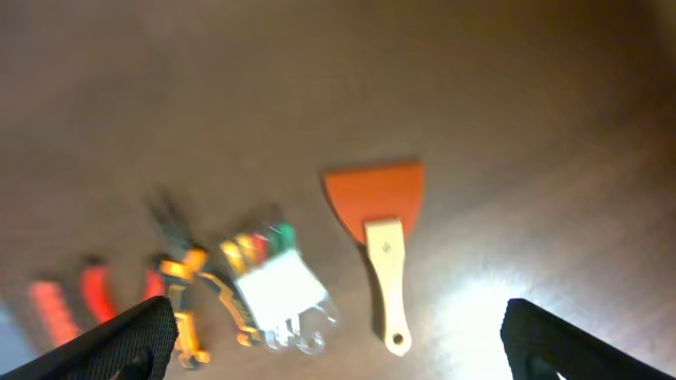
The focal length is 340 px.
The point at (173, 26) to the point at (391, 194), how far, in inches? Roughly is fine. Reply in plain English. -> The estimated distance from the point at (391, 194) to the point at (173, 26) is 10 in.
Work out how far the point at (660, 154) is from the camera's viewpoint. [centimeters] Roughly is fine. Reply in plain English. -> The range from the camera to the point at (660, 154) is 35 cm.
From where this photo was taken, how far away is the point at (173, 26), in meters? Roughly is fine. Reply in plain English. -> Seen from the camera, the point at (173, 26) lies at a depth of 0.32 m.
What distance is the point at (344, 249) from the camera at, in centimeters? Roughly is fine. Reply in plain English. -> Seen from the camera, the point at (344, 249) lies at a depth of 33 cm.
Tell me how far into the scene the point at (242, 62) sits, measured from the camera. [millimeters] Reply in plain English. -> Looking through the camera, the point at (242, 62) is about 323 mm away.
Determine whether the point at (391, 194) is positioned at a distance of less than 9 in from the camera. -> No.
